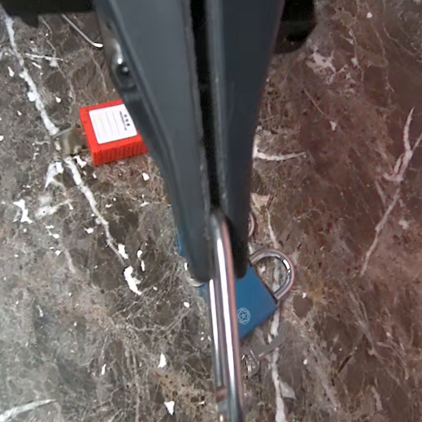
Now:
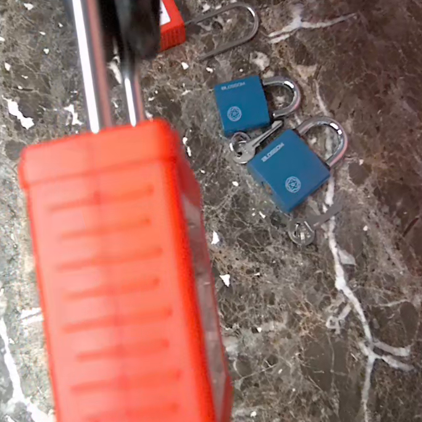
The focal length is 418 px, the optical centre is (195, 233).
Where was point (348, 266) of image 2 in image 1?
[288, 400]
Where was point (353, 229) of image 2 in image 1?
[294, 361]
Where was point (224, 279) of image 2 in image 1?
[169, 407]
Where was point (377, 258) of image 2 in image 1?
[314, 393]
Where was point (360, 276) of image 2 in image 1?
[298, 410]
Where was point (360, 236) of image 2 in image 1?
[300, 370]
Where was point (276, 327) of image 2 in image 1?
out of view
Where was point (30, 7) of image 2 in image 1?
out of view
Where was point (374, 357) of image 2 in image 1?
out of view
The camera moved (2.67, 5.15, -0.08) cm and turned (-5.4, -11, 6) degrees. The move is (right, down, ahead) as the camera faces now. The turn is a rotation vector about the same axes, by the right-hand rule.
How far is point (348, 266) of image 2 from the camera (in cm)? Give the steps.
Same point in image 1: (288, 400)
Lens distortion: small, but non-square pixels can throw off triangulation
Depth ≈ 28.6 cm
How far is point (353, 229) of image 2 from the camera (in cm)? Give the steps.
Same point in image 1: (294, 361)
Lens distortion: small, but non-square pixels can throw off triangulation
Depth ≈ 29.1 cm
